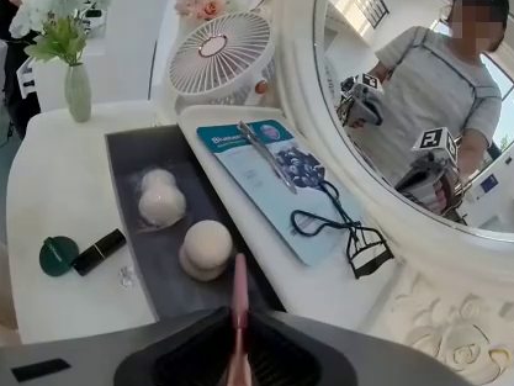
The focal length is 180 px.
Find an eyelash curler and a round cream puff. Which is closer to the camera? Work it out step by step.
Eyelash curler: pixel (349, 226), depth ≈ 14.1 cm
Round cream puff: pixel (207, 247), depth ≈ 12.1 cm
Comparison: 12.1 < 14.1
Closer: round cream puff
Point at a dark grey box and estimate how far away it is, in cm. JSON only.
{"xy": [127, 153], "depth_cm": 15.9}
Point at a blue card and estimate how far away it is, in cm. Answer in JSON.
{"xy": [261, 167], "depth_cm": 15.4}
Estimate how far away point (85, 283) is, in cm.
18.4
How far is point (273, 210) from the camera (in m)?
0.134
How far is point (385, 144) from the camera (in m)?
0.535
